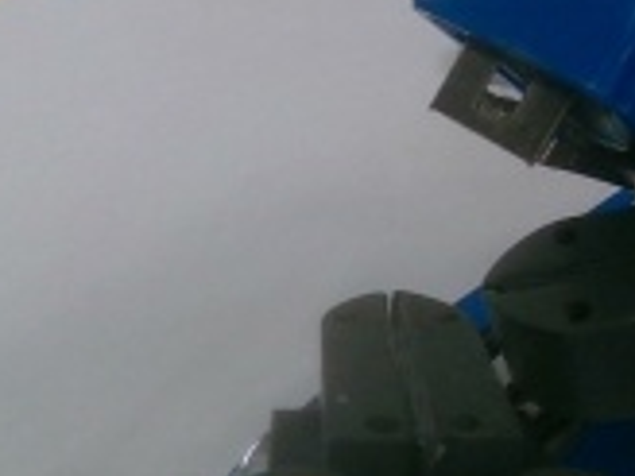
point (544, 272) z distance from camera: 0.102 m
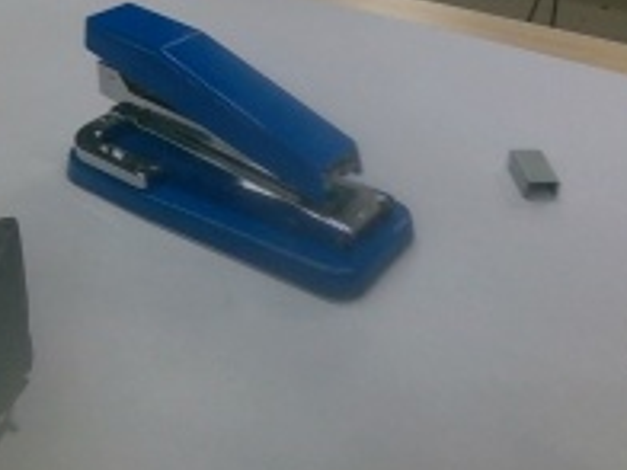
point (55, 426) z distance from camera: 0.179 m
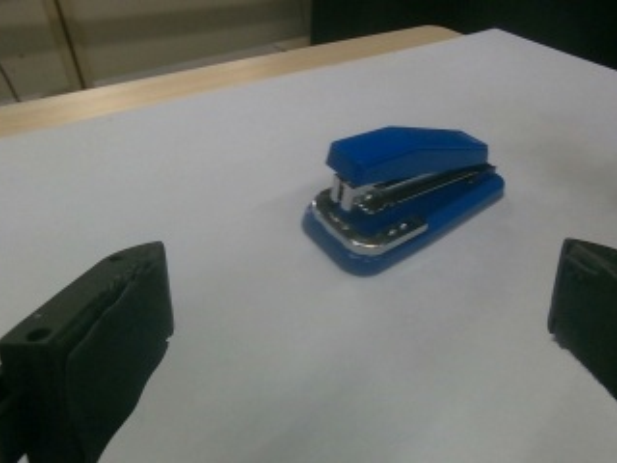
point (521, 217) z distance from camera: 0.258 m
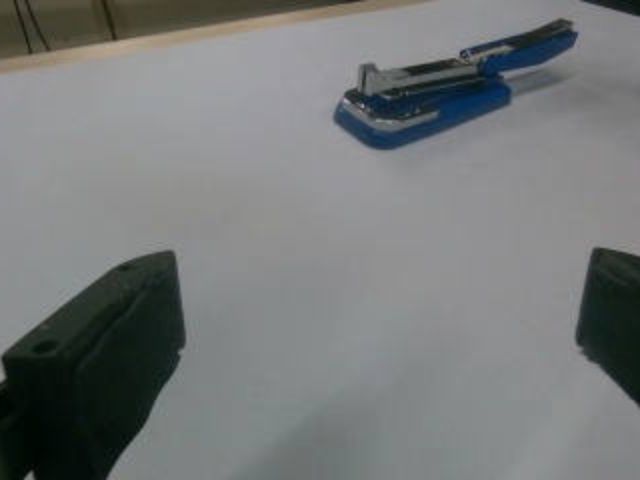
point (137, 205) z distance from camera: 0.225 m
